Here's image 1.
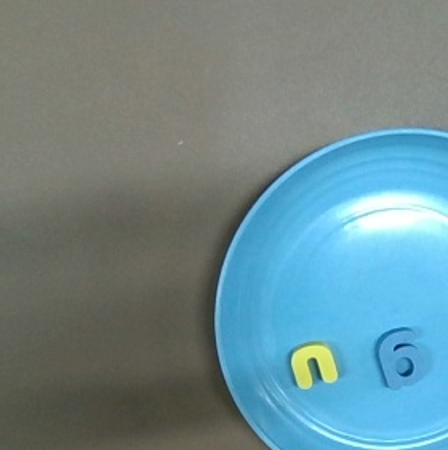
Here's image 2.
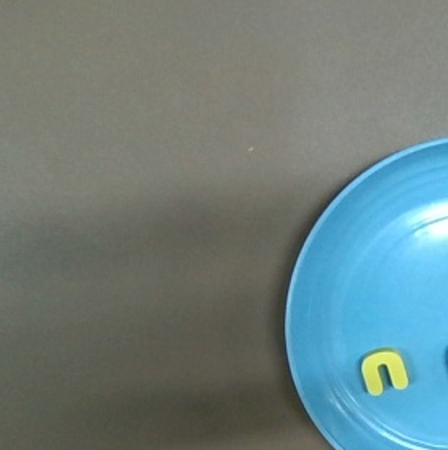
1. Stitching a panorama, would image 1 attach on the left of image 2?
No.
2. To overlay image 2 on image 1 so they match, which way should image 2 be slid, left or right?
Left.
